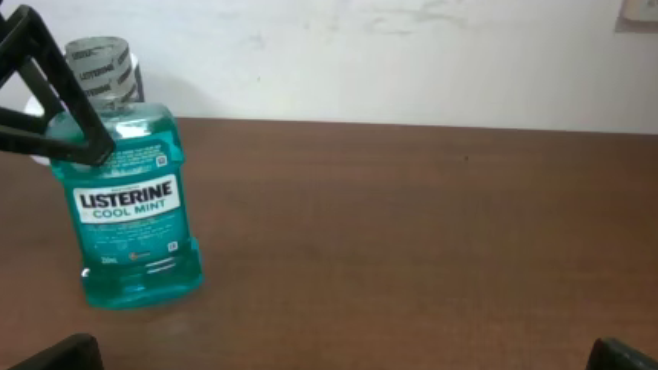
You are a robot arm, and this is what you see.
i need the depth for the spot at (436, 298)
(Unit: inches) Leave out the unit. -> 14.0
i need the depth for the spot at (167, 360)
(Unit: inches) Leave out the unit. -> 12.0
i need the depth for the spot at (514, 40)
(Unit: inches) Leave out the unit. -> 22.7
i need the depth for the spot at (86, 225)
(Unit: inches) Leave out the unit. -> 12.0
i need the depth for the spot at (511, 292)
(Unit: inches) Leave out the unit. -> 14.3
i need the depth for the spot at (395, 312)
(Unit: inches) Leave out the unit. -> 13.5
